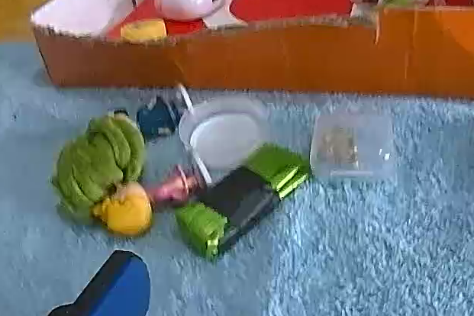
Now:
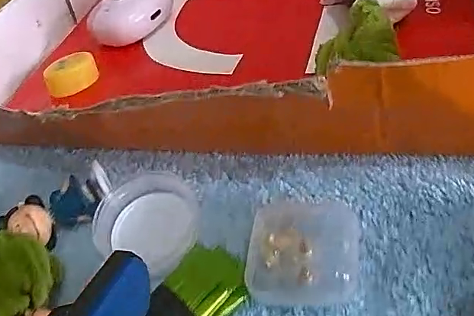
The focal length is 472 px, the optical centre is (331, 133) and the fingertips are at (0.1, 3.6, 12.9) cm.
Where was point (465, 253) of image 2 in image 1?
[470, 152]
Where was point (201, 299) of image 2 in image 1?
[273, 174]
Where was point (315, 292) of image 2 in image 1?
[361, 172]
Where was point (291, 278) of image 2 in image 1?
[343, 161]
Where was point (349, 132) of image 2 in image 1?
[384, 72]
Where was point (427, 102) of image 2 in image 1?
[444, 42]
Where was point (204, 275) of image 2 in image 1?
[274, 160]
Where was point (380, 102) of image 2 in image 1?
[410, 41]
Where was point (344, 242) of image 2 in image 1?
[382, 141]
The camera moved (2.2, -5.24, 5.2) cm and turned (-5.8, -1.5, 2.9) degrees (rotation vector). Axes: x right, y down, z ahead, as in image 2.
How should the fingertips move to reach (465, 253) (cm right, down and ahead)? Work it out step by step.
Same point in image 1: (470, 152)
Lens distortion: small
With the camera's turn undone = (470, 152) rotated by (5.8, 1.5, -2.9) degrees = (483, 97)
Disparity in y = 97 - 253 = -156 px
Pixels from centre = 97 - 133 = -36 px
Depth = (focal length · move down - pixels from centre · move ahead) / disparity = (472 · (-5.24) - (-36) · 5.2) / (-156) = (-2473.28 - (-187.2)) / (-156) = -2286.08 / (-156) = 14.7 cm
Right of the camera ≈ 4.4 cm
Down from the camera ≈ 3.9 cm
Offset = (right, down, depth) - fingertips = (4.4, 3.9, 14.7) - (0.1, 3.6, 12.9) = (4.3, 0.3, 1.8) cm
Would the fingertips close on that exact spot? no
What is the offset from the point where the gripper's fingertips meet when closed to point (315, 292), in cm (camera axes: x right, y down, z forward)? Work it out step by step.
Same point in image 1: (361, 172)
Lens distortion: small
With the camera's turn undone = (361, 172) rotated by (5.8, 1.5, -2.9) degrees = (374, 122)
Disparity in y = 122 - 292 = -170 px
Pixels from centre = 122 - 133 = -11 px
Depth = (focal length · move down - pixels from centre · move ahead) / disparity = (472 · (-5.24) - (-11) · 5.2) / (-170) = (-2473.28 - (-57.2)) / (-170) = -2416.08 / (-170) = 14.2 cm
Right of the camera ≈ -0.5 cm
Down from the camera ≈ 5.0 cm
Offset = (right, down, depth) - fingertips = (-0.5, 5.0, 14.2) - (0.1, 3.6, 12.9) = (-0.6, 1.4, 1.3) cm
Would the fingertips close on that exact spot? maybe
